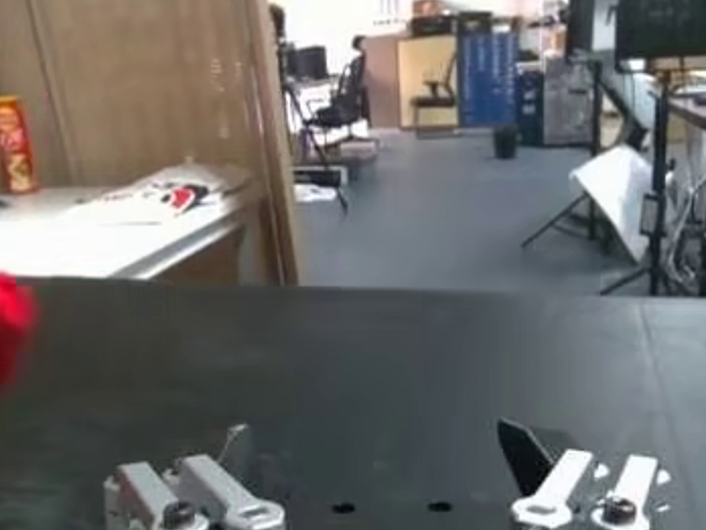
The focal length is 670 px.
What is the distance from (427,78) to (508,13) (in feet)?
3.147

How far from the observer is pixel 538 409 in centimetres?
44.3

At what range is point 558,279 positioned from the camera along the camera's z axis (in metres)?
2.970

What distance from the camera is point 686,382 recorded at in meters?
0.457

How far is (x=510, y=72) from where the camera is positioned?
661.4 cm

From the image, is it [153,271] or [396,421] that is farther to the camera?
[153,271]

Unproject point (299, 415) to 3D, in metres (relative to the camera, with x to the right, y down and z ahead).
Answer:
(-0.038, 0.105, 0.464)

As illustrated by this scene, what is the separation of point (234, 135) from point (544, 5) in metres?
5.693

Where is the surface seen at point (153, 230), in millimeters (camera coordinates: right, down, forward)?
(-318, -54, 1060)

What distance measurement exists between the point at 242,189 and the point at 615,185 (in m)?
2.363

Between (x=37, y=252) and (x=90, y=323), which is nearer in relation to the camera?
(x=90, y=323)

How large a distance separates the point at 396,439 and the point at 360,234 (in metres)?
3.517

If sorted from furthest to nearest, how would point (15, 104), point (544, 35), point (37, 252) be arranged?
point (544, 35) → point (15, 104) → point (37, 252)

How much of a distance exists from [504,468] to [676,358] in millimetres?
190

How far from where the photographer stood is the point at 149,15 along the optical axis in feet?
4.855

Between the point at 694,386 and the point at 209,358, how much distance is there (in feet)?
1.216

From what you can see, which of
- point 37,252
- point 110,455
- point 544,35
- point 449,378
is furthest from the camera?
point 544,35

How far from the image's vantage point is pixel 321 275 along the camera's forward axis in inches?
131.19

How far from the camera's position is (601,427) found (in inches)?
16.36

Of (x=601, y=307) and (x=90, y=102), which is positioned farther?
(x=90, y=102)

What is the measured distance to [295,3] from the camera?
6.173 metres

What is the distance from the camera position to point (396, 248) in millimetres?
3620

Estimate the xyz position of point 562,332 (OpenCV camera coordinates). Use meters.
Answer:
(0.172, 0.055, 0.550)
